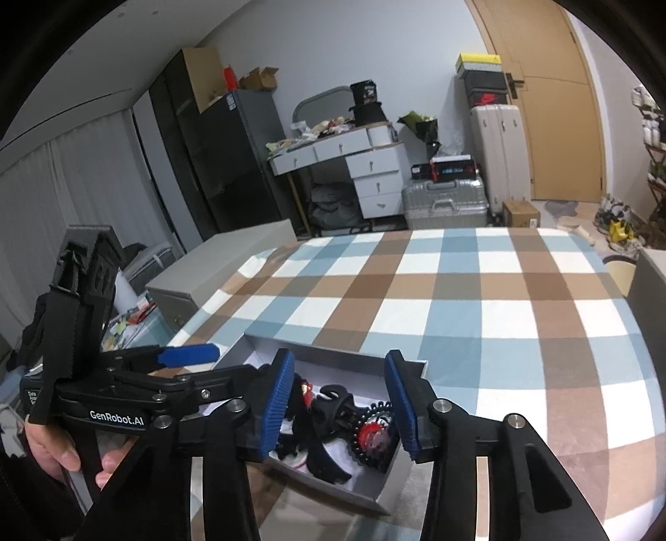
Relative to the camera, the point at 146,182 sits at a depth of 93.8 in.
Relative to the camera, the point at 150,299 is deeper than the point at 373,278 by 21.2 in.
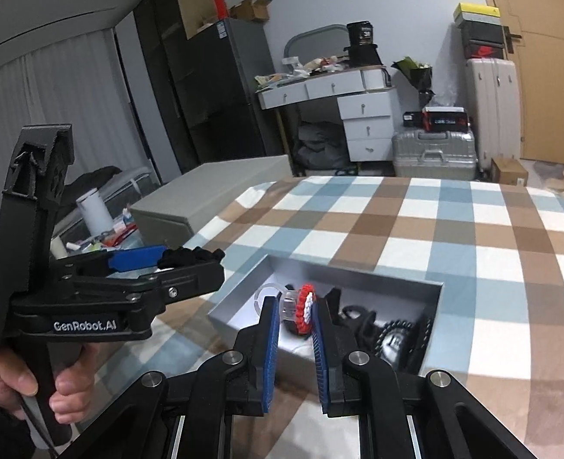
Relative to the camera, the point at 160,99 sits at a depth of 96.7 in.
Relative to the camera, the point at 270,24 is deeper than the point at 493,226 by 61.1 in.
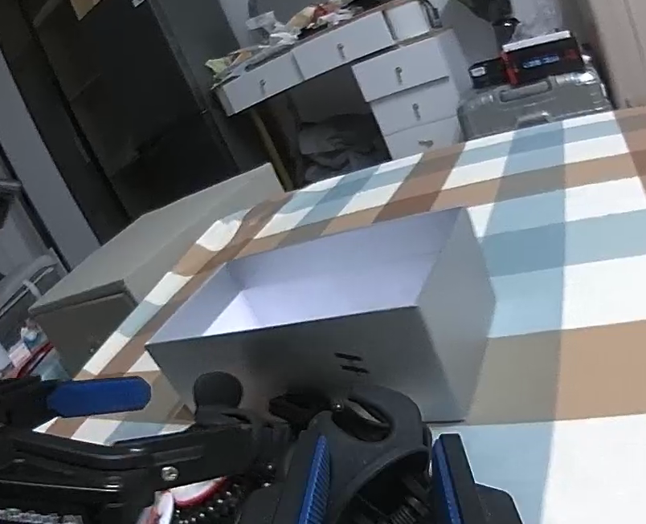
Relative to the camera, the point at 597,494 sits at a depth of 5.6 in.
